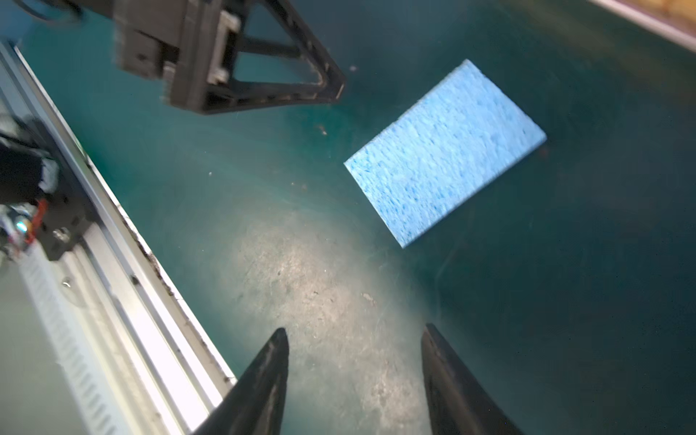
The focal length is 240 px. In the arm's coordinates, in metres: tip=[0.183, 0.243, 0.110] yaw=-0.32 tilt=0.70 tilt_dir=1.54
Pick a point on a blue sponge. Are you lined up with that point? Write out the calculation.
Blue sponge: pixel (465, 133)
Going straight down, the gripper lands at: (376, 296)
Offset right in the image ≈ 0.074 m
Offset up in the image ≈ 0.118 m
Image right, in the arm's axes = (cos(yaw), sin(yaw)) = (cos(-0.32), sin(-0.32)) = (0.949, -0.315)
Image up, in the arm's axes = (-sin(yaw), cos(yaw)) = (0.315, 0.949)
Move = offset right × image right + offset up × image up = 0.074 × (0.949, -0.315) + 0.118 × (0.315, 0.949) = (0.107, 0.089) m
Target = tip + move = (0.183, 0.243) + (0.107, 0.089) = (0.290, 0.332) m
Length of the move = √(0.107² + 0.089²) = 0.139 m
Lined up (within 0.02 m)? 0.139 ≥ 0.02, so no
